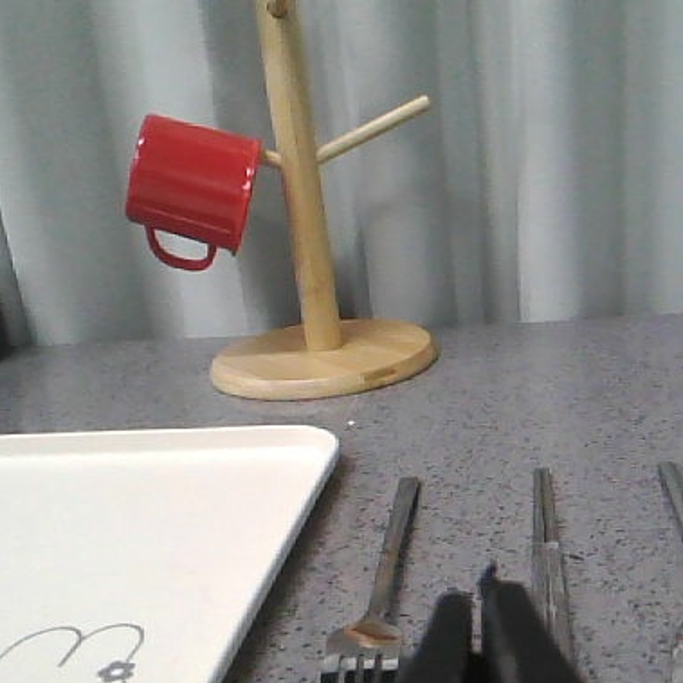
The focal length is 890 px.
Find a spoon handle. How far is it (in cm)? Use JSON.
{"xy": [674, 485], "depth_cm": 39.2}
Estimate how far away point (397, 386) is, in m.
0.548
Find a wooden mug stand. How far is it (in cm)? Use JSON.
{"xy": [325, 355], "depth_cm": 58.0}
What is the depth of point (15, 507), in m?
0.415
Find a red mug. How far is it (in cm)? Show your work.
Position in the image: (193, 172)
Edges: (129, 182), (248, 210)
Size in the image = √((248 − 129)² + (210 − 182)²) = 122 px
Physical size ≈ 6.8 cm
Distance from the camera = focal length × physical size / size in the image = 890 × 6.8 / 122 = 49.6 cm
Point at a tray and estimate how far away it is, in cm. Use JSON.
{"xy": [85, 575], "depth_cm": 35.1}
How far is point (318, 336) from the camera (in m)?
0.588
